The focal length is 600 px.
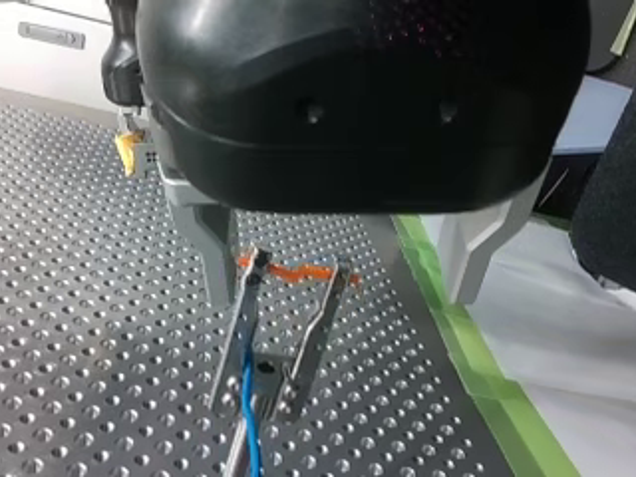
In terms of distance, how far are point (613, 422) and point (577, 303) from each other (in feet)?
0.844

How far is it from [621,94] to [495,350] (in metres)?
0.817

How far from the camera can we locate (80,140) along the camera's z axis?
0.664 metres

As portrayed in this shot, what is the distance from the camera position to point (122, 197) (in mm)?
567

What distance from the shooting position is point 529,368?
50.0 centimetres

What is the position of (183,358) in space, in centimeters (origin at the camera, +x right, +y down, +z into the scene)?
(-8.6, 7.7, 38.1)

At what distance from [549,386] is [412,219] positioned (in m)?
0.294

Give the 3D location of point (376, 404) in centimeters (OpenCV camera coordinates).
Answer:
(3.9, 10.9, 39.6)

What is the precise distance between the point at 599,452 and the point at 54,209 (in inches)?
18.15

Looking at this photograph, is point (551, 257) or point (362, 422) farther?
point (551, 257)

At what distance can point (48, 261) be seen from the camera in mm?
437

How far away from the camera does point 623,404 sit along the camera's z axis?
492 mm

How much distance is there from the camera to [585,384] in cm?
50.3

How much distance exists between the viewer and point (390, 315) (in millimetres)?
509

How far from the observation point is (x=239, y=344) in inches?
7.37

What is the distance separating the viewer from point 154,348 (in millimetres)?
383

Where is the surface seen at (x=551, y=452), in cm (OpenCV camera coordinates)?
(15.5, 14.2, 40.5)

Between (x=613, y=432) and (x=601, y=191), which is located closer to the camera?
(x=613, y=432)

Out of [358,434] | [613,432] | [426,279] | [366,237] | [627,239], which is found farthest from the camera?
[627,239]

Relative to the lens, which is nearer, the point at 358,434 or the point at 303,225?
the point at 358,434

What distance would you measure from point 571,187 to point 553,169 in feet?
0.217

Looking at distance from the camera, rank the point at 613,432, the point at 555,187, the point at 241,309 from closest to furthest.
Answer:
the point at 241,309
the point at 613,432
the point at 555,187

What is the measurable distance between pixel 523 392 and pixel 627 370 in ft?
0.514
